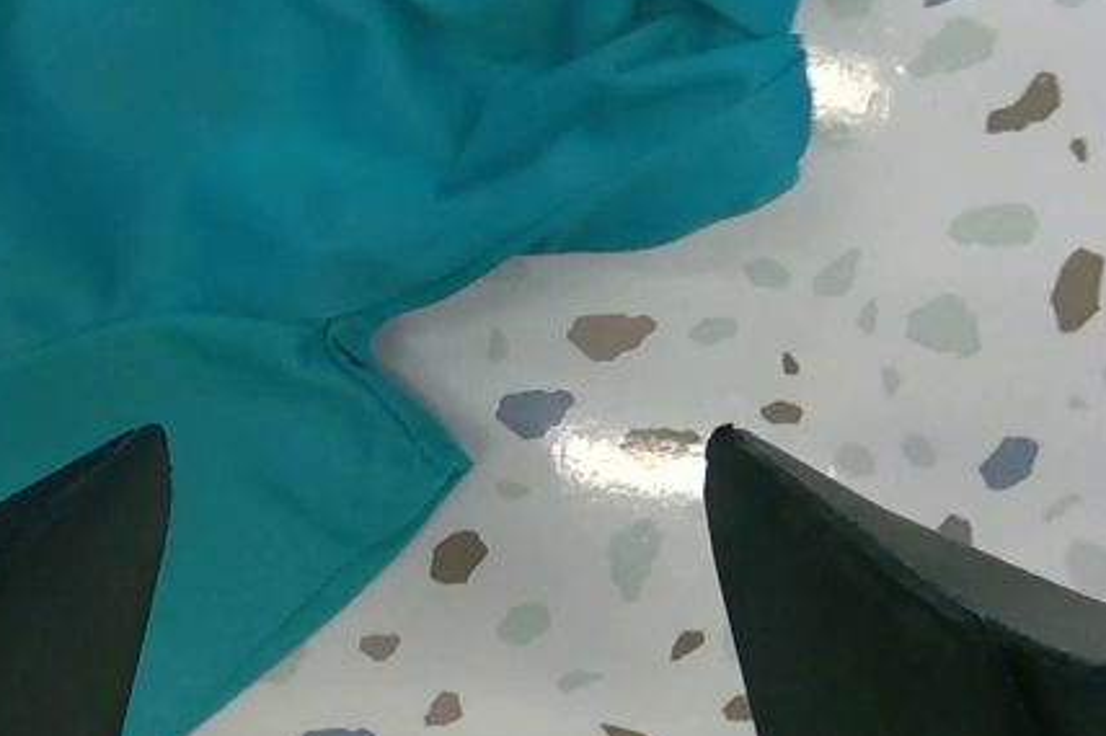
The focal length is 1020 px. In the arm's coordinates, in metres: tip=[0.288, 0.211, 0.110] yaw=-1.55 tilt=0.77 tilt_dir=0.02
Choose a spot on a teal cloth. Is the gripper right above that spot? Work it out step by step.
Teal cloth: at (197, 27)
Going straight down, the gripper lands at: (441, 364)
Offset right in the picture ≈ -0.048 m
Offset up in the picture ≈ 0.074 m
Picture right, in the arm's axes = (cos(yaw), sin(yaw)) = (cos(-1.55), sin(-1.55)) = (0.021, -1.000)
Picture up, in the arm's axes = (-sin(yaw), cos(yaw)) = (1.000, 0.021)
Move = offset right * picture right + offset up * picture up = -0.048 * (0.021, -1.000) + 0.074 * (1.000, 0.021) = (0.073, 0.050) m
Goal = tip + move = (0.288, 0.211) + (0.073, 0.050) = (0.361, 0.261) m
Length of the move = sqrt(0.073^2 + 0.050^2) = 0.088 m
Lined up (within 0.02 m)? 0.088 >= 0.02, so no
